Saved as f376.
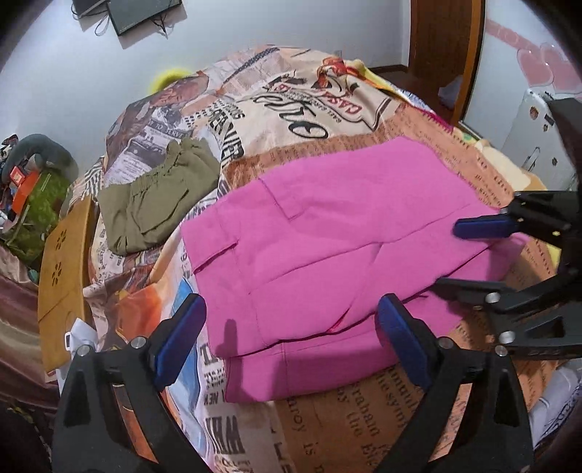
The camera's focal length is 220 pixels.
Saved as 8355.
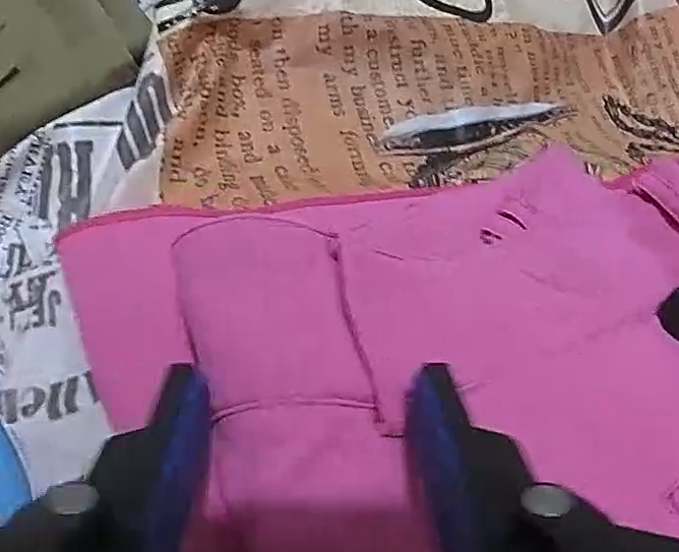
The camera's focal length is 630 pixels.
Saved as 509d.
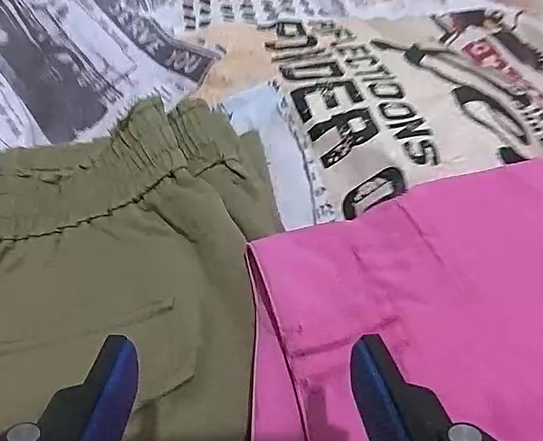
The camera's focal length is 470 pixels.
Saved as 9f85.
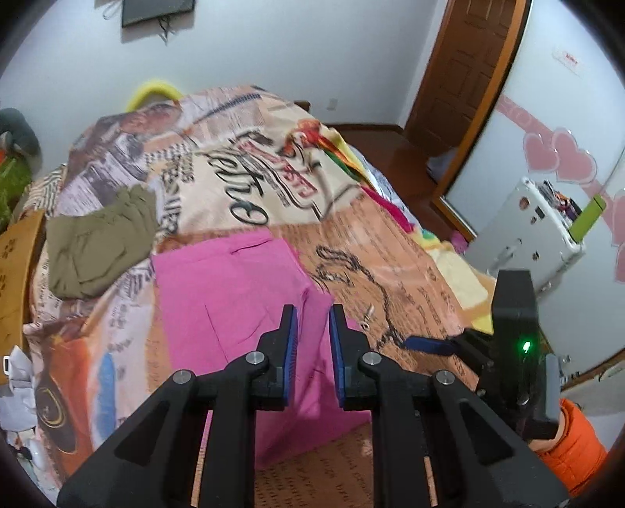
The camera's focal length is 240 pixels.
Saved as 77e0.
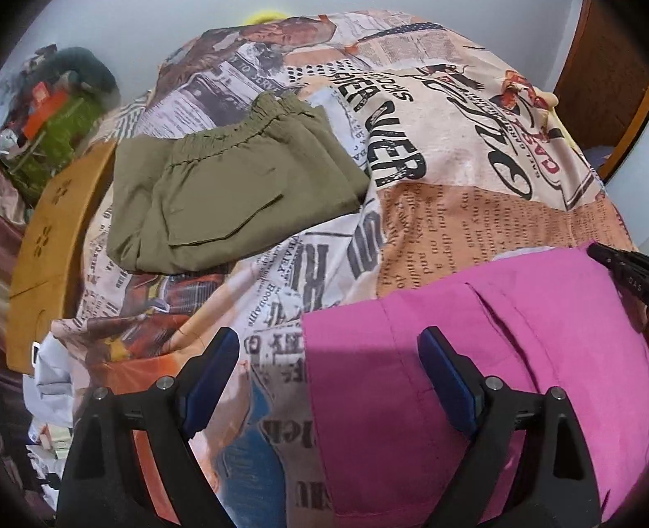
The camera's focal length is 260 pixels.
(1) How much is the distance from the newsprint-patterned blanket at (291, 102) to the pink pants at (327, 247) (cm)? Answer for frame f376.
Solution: 33.9 cm.
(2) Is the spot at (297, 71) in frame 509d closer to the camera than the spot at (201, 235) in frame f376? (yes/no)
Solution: No.
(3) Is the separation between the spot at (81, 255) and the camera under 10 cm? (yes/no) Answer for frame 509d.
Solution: No.
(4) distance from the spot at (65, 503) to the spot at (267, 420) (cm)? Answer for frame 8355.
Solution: 4.9 cm.
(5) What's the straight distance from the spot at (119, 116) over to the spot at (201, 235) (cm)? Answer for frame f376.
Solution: 73.6 cm.
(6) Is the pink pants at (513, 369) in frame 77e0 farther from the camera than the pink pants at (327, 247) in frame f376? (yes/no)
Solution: No.
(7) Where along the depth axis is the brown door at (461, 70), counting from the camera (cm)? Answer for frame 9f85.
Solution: 123.1 cm.
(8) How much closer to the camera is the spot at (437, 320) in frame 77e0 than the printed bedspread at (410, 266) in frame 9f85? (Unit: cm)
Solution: 23.9 cm.
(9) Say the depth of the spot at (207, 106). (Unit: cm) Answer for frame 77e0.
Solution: 31.7 cm.
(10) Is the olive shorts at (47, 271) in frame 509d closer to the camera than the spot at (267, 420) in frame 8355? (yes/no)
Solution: No.
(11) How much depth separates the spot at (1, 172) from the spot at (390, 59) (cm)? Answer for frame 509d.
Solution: 5.6 cm.
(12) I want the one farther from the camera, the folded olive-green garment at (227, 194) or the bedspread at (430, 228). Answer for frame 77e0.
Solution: The folded olive-green garment.
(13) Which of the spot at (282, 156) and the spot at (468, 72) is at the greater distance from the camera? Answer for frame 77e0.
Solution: The spot at (468, 72).
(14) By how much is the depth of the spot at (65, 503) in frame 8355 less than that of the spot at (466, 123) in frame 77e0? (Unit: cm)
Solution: 11.7 cm.
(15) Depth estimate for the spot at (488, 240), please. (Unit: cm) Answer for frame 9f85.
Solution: 83.4 cm.
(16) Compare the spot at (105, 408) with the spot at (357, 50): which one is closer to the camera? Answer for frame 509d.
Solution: The spot at (105, 408).
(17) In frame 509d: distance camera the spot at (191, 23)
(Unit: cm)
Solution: 37.7 cm.
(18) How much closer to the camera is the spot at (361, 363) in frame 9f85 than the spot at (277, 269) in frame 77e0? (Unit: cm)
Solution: 11.1 cm.
